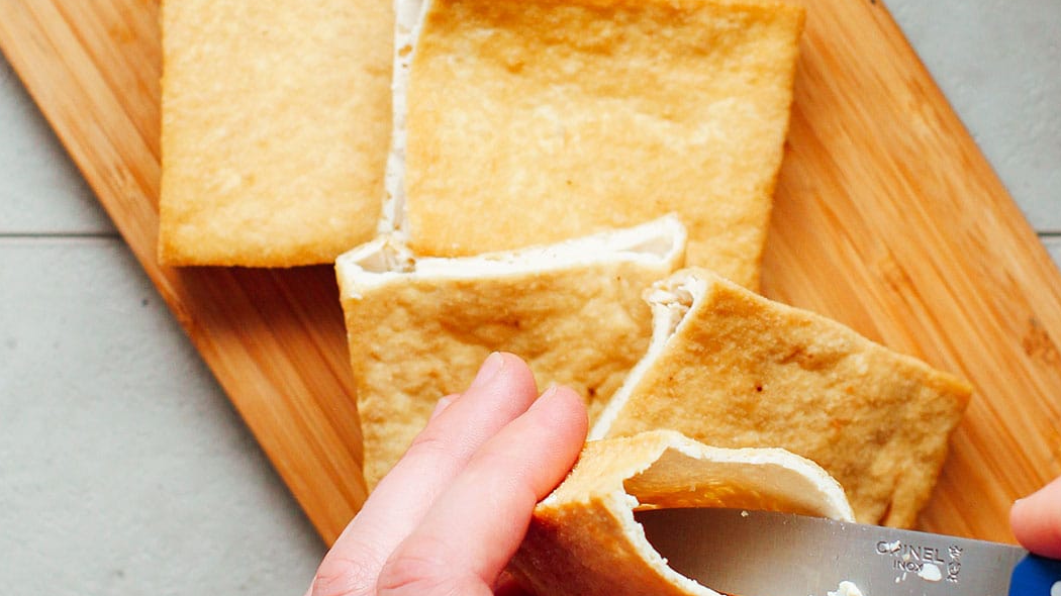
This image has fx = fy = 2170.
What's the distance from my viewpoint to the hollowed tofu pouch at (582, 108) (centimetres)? Roughly 60.5 centimetres.
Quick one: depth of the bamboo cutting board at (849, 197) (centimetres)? Roughly 63.3 centimetres.
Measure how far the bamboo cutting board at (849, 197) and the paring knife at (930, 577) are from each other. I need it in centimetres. Roughly 15.9 centimetres.
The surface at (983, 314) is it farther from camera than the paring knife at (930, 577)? Yep.
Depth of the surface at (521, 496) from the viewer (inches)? Roughly 19.7 inches.
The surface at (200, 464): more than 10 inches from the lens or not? Yep.
